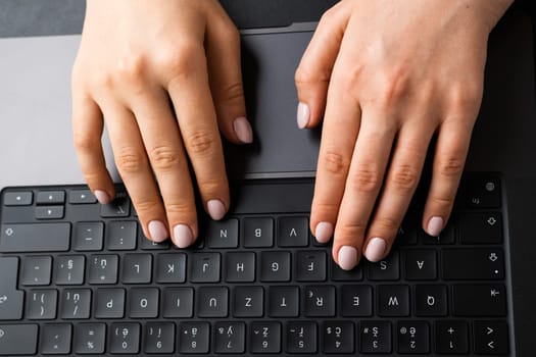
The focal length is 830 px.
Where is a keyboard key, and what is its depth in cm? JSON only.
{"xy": [473, 263], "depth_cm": 42.5}
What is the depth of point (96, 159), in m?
0.438
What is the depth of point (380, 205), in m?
0.426
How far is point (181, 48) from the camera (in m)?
0.426
